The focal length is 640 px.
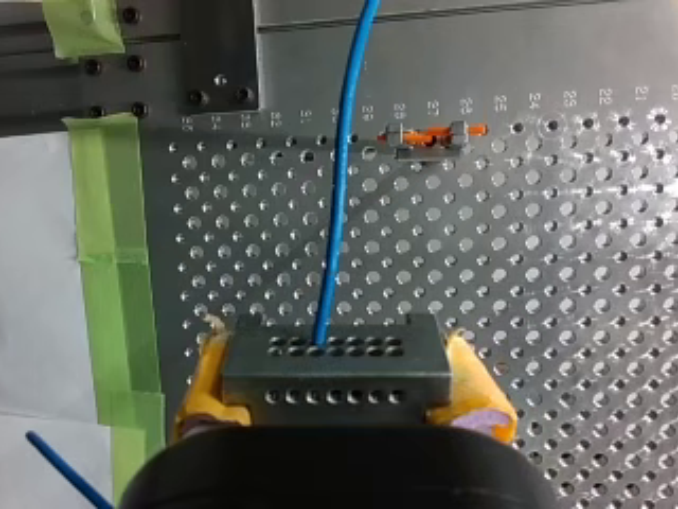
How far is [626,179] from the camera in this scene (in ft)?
1.27

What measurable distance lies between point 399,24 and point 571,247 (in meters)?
0.17

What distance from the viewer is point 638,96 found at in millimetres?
381

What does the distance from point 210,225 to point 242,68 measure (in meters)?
0.10

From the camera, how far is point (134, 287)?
440mm

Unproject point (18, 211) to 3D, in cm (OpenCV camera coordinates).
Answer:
(-22.6, -3.0, 44.7)

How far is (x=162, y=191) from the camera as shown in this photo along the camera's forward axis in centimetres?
42.9

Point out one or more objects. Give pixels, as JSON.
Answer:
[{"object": "connector", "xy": [340, 367]}]

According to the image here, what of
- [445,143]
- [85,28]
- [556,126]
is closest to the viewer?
[445,143]

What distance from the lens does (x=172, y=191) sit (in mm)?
427

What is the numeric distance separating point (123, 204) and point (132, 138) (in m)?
0.04

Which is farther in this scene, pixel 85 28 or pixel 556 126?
pixel 85 28

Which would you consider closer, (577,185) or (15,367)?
(577,185)

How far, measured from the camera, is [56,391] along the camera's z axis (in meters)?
0.46

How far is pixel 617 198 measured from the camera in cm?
38.9

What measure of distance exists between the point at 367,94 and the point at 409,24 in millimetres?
48

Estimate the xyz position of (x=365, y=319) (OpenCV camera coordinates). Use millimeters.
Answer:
(17, 43, 420)

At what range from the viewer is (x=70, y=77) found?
43.3cm
